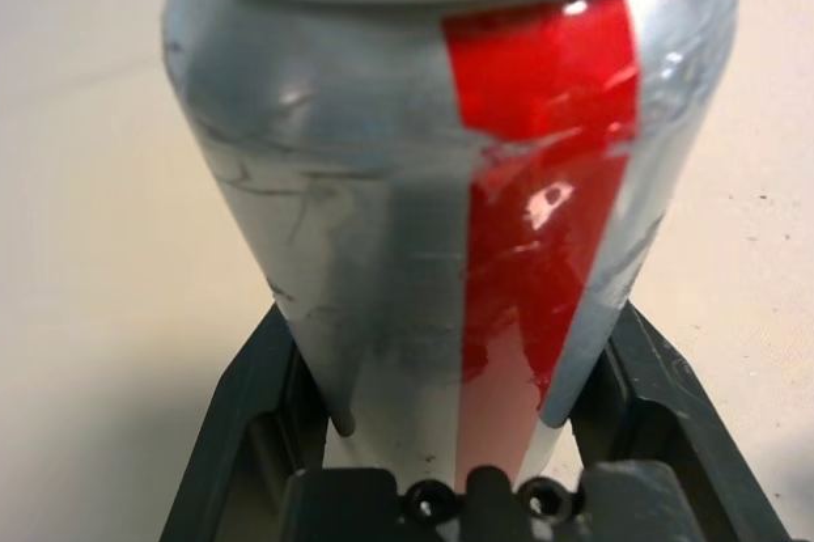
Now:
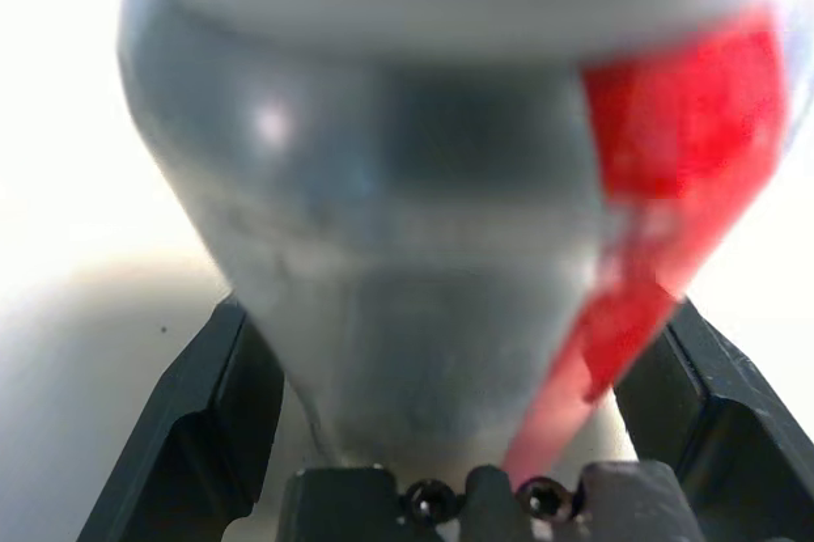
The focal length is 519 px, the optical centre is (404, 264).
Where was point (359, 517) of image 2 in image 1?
on the gripper
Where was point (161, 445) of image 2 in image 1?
on the gripper
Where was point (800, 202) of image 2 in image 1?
[731, 270]
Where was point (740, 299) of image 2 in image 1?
hidden
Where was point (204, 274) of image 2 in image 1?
hidden
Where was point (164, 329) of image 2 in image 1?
hidden
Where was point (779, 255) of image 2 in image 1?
[717, 330]
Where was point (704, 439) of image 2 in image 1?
on the gripper
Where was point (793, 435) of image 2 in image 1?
on the gripper
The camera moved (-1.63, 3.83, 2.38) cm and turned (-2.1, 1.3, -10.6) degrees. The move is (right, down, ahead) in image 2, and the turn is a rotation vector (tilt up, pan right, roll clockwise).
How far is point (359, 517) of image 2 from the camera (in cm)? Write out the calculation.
Match in image 1: it moves with the camera, so can't triangulate
Depth: about 6.2 cm
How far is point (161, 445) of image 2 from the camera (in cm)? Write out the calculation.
Match in image 1: it moves with the camera, so can't triangulate
Depth: about 7.2 cm
